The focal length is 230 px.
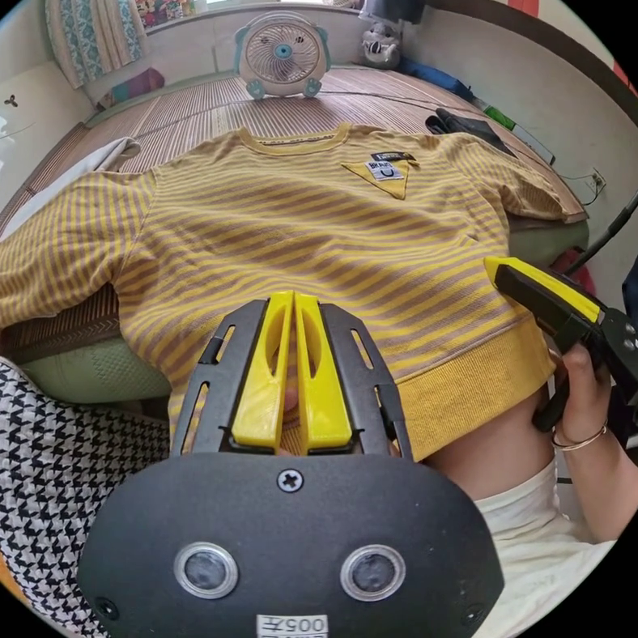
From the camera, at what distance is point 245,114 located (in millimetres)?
460

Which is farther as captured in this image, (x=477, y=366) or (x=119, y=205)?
(x=119, y=205)

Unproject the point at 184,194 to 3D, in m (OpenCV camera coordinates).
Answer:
(-0.213, -0.199, 0.291)

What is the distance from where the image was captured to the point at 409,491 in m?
0.048

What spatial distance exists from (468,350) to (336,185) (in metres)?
0.303

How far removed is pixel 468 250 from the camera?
253 millimetres

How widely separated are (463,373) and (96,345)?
460 mm

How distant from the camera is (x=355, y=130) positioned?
0.416 meters

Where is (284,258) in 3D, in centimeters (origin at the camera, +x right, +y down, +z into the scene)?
(-4.0, -7.1, 26.0)

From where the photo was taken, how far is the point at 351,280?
24.9cm

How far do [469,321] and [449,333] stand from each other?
0.027 meters

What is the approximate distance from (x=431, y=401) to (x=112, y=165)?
0.660m

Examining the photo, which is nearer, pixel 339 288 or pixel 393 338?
pixel 393 338

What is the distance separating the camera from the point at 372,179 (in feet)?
1.189

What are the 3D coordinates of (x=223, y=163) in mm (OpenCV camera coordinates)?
(-173, -288, 339)

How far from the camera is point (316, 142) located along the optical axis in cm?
40.5

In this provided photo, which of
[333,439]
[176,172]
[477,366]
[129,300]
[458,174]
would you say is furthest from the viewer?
[458,174]

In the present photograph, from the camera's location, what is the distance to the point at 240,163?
1.122 feet

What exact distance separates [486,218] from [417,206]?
13.8cm

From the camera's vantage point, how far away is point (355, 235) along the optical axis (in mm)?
294

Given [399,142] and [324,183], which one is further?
[399,142]

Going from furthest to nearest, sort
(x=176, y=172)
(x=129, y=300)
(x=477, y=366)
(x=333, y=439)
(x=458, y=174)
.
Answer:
(x=458, y=174) → (x=176, y=172) → (x=129, y=300) → (x=477, y=366) → (x=333, y=439)

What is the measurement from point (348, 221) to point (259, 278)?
0.160m
